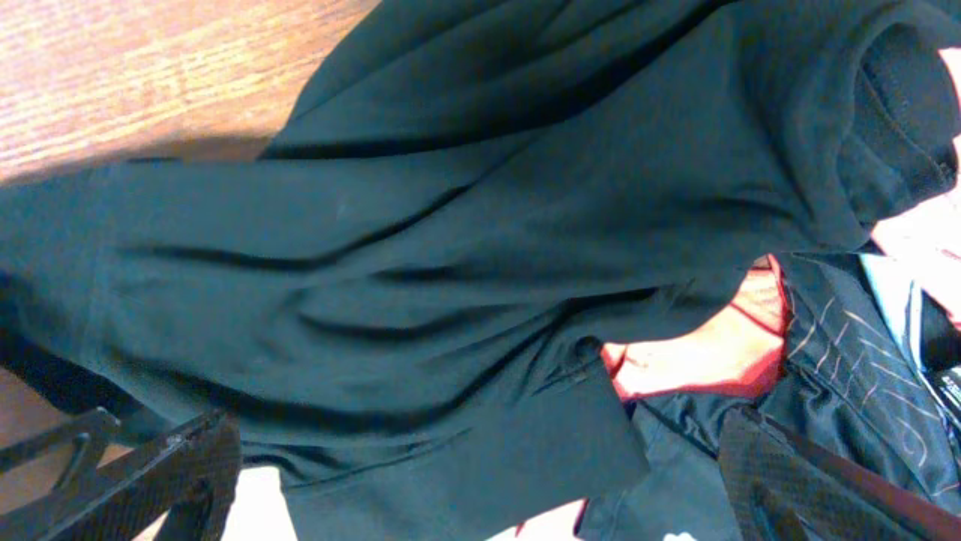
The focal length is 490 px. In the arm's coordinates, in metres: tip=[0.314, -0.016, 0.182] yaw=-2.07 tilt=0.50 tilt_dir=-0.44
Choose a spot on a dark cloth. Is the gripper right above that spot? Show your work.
Dark cloth: at (545, 160)
Where the gripper would land: (487, 350)
Error right in the picture ≈ 0.033 m
Error up in the picture ≈ 0.109 m
Picture right, in the arm's axes = (cos(yaw), sin(yaw)) = (cos(-2.07), sin(-2.07)) = (-0.479, -0.878)
Picture up, in the arm's axes = (-sin(yaw), cos(yaw)) = (0.878, -0.479)
Move = error right · picture right + error up · picture up = 0.033 · (-0.479, -0.878) + 0.109 · (0.878, -0.479) = (0.080, -0.081) m
Goal = tip + move = (0.314, -0.016) + (0.080, -0.081) = (0.394, -0.097) m
Distance to move = √(0.080² + (-0.081)²) = 0.114 m
Lined up (within 0.02 m)? 0.114 ≥ 0.02, so no
